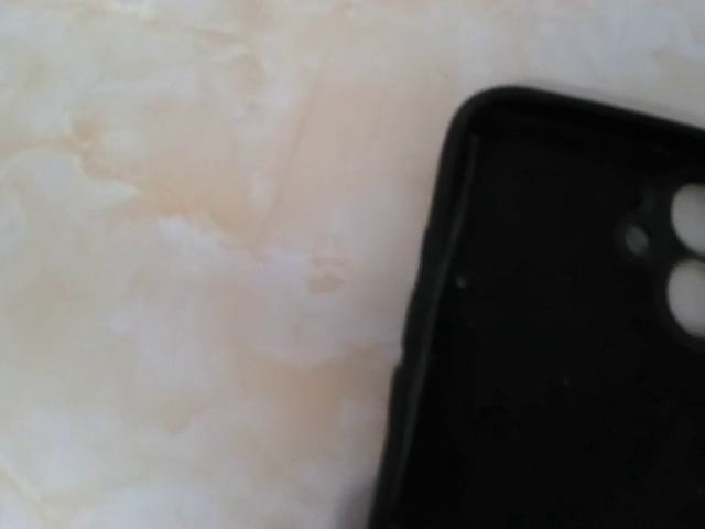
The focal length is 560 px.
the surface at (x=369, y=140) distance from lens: 0.115m
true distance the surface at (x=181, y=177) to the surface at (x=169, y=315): 0.029m
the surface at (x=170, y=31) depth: 0.121m
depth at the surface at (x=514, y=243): 0.108m
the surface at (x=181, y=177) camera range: 0.113m
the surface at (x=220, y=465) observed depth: 0.102m
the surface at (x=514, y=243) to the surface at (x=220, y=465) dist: 0.071m
